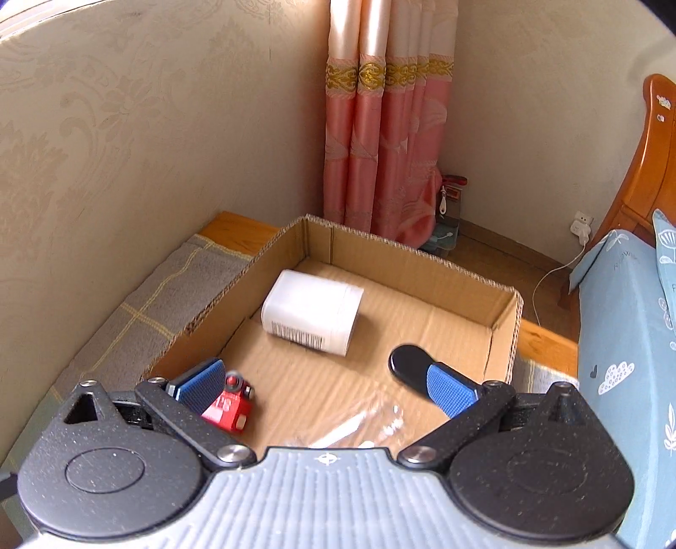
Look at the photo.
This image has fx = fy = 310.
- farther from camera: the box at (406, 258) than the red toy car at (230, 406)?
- Yes.
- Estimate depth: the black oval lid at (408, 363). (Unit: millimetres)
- Around 274 millimetres.
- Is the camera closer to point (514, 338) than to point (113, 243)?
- Yes.
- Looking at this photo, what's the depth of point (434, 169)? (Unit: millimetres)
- Around 926 millimetres.
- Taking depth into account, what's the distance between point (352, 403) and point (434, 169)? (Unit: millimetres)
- Around 890 millimetres.
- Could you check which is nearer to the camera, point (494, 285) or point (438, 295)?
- Point (494, 285).
